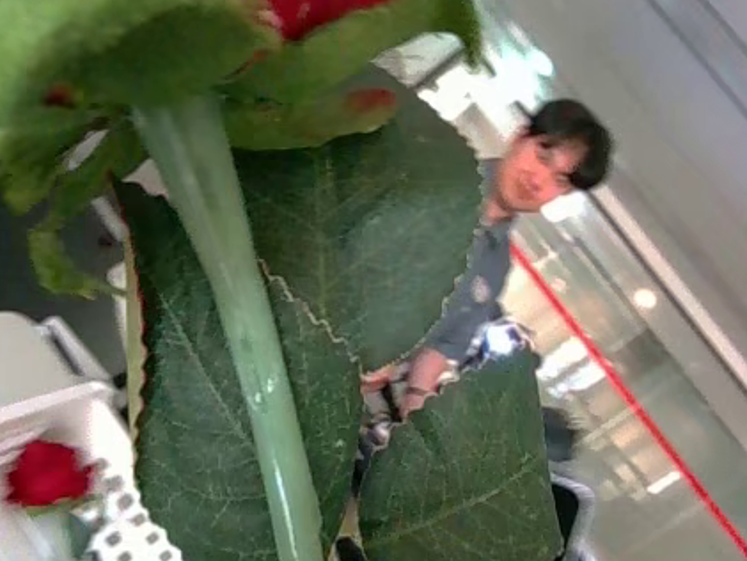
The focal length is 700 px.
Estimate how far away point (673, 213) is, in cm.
452.4
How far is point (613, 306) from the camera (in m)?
5.64
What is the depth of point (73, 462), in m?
0.74
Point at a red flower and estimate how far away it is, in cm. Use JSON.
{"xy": [41, 473], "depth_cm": 71.0}
